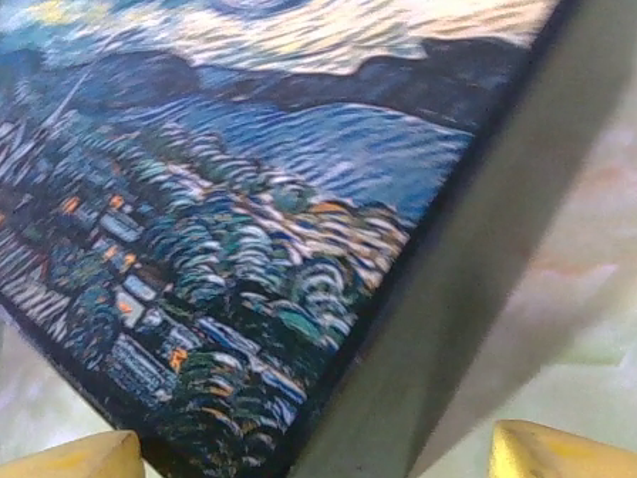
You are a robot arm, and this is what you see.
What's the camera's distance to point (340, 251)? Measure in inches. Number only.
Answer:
3.7
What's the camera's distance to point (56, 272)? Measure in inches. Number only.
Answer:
4.5
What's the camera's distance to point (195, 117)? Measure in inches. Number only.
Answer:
4.7
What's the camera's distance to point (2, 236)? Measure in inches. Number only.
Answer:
5.0
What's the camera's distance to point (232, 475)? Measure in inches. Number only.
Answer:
3.4
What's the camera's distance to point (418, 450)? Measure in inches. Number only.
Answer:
6.0
